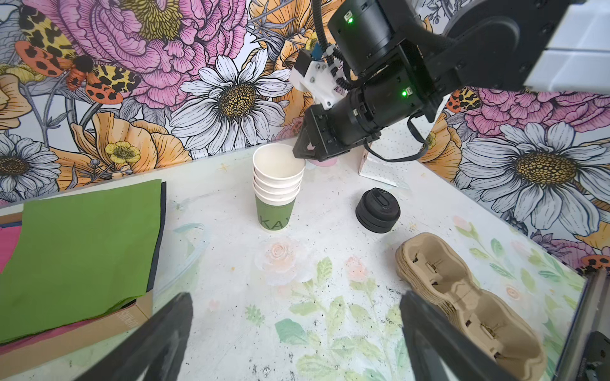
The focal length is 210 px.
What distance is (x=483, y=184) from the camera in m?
0.653

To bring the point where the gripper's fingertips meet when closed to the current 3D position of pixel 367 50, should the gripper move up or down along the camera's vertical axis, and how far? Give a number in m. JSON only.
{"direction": "up", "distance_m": 0.172}

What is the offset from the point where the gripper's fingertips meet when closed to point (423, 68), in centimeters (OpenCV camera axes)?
(12.4, -15.6, 11.6)

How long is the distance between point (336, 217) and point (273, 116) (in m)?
0.352

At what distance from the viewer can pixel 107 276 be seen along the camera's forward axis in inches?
11.80

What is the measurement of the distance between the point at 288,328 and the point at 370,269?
0.611ft

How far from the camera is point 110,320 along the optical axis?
0.884ft

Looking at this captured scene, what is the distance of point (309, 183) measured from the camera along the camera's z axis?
0.566 m

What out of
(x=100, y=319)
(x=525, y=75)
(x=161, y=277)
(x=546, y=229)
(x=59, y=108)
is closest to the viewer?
(x=525, y=75)

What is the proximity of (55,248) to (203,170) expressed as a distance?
0.287 m

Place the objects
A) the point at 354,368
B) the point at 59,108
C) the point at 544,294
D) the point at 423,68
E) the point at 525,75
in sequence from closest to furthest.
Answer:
the point at 525,75 → the point at 423,68 → the point at 354,368 → the point at 59,108 → the point at 544,294

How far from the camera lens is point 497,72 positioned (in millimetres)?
171

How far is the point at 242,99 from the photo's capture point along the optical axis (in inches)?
22.54

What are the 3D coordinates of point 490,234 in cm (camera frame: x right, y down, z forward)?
(47.9, 11.9, 53.0)

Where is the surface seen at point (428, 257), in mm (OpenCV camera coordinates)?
(253, 133, 411)

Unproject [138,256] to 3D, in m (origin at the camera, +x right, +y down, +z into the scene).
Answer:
(-0.230, 0.100, 0.310)

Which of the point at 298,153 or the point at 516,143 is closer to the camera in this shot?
the point at 298,153

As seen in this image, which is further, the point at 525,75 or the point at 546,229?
the point at 546,229

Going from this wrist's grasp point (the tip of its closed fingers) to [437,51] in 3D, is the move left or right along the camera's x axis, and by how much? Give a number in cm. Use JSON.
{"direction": "right", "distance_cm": 11.8}

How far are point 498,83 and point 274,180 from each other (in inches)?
10.39

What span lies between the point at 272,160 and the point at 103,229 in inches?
11.25

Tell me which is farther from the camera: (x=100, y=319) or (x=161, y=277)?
(x=161, y=277)

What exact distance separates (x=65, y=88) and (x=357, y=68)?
1.657 feet

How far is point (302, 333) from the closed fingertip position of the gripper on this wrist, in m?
0.285

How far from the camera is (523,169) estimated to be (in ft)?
1.872

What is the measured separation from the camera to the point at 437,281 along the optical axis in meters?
0.390

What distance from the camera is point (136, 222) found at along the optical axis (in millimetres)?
349
